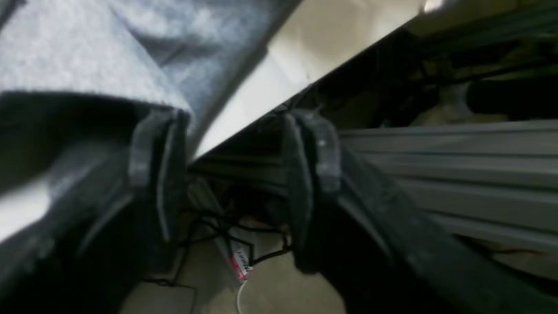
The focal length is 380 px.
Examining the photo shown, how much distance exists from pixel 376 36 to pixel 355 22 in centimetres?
2.0

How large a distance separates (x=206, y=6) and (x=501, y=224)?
0.681ft

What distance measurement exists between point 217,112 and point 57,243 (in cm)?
15.3

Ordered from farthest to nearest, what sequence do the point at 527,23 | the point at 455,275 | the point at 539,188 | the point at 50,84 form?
the point at 527,23 > the point at 539,188 > the point at 50,84 > the point at 455,275

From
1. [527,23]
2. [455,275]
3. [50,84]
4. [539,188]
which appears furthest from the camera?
[527,23]

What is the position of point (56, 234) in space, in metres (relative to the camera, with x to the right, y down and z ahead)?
(-0.039, 0.014, 0.062)

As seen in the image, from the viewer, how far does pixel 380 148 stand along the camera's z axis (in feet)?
1.03

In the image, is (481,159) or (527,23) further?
(527,23)

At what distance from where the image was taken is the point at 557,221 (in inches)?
8.23

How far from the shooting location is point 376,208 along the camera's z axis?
0.245 feet

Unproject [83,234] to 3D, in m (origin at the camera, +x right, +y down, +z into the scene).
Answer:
(-0.037, 0.015, 0.067)

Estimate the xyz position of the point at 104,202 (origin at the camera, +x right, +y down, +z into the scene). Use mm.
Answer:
(-35, 9, 72)

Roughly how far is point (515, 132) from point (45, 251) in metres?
0.27

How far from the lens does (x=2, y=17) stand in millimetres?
154

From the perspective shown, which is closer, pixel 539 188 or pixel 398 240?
pixel 398 240

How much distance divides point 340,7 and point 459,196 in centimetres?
14.1

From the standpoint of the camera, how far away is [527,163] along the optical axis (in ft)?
0.72

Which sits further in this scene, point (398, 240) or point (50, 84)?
point (50, 84)

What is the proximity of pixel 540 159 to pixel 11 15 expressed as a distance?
10.95 inches

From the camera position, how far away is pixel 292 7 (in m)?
0.23

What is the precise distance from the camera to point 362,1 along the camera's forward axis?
10.24 inches

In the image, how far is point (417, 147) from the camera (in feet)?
0.95

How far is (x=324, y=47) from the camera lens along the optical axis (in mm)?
245
